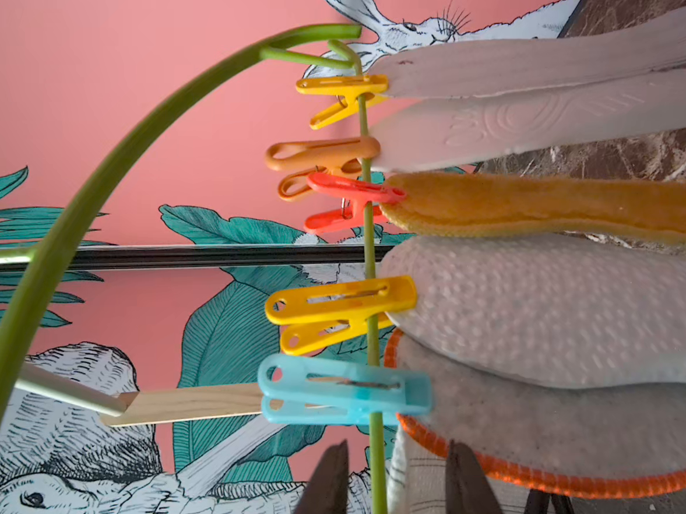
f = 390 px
Question: If the blue clip at pixel x=330, y=391 stays put and the white insole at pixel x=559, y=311 is nudged so they touch, which way is the white insole nudged, left or right, as the camera sees it? Answer in JSON.
Answer: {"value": "left"}

Question: If x were measured rightward from the left edge, which of the white insole and the image centre would have the higher x, the centre or the object? Answer in JSON.
Answer: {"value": "the object"}

Question: If someone viewed this photo upside down, would the white insole look lower than the blue clip at pixel x=330, y=391 to them? Answer in JSON.
Answer: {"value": "yes"}

